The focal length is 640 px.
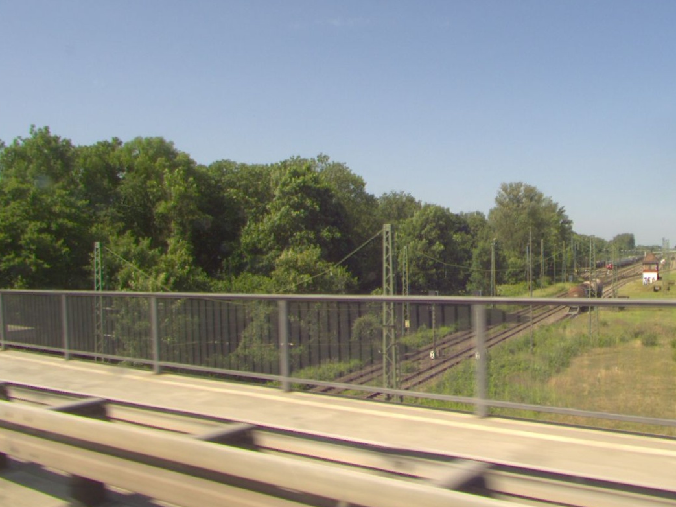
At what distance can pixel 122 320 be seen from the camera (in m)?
9.00

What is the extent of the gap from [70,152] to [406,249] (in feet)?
123

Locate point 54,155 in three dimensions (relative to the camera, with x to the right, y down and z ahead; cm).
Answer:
(-2981, -991, 7431)

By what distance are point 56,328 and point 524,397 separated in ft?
111

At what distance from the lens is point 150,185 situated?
7610 cm

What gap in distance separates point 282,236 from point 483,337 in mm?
74916

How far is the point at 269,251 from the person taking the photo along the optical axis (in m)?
77.2

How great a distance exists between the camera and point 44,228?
204 ft

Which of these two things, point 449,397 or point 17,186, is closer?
point 449,397

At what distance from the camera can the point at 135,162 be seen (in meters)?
76.4

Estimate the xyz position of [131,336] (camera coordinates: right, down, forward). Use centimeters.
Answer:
(-262, 104, 874)

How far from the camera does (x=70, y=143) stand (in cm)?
7367

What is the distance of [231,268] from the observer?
78.5 m

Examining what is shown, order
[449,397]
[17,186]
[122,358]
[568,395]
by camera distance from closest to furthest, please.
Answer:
[122,358] < [449,397] < [568,395] < [17,186]

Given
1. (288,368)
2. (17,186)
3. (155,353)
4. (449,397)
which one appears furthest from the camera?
(17,186)

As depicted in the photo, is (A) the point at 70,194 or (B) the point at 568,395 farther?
(A) the point at 70,194

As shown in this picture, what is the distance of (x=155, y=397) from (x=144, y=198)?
233 feet

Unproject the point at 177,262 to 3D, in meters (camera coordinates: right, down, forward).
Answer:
(-14.86, 0.96, 63.67)

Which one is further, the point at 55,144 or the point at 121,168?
the point at 121,168

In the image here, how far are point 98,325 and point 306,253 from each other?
170 ft

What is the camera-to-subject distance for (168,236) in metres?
73.3

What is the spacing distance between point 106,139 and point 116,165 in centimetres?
373

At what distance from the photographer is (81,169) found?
77.6 meters
